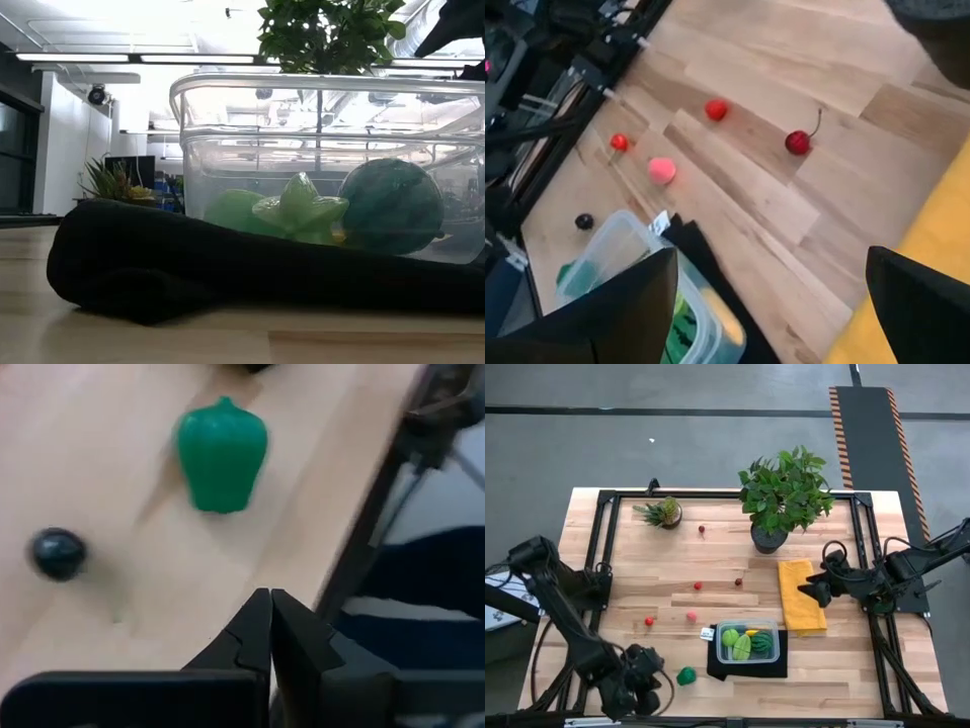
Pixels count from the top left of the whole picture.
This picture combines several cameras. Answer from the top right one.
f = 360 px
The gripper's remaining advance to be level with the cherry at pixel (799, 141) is 0.237 m.
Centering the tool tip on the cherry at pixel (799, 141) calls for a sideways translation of 0.041 m right.
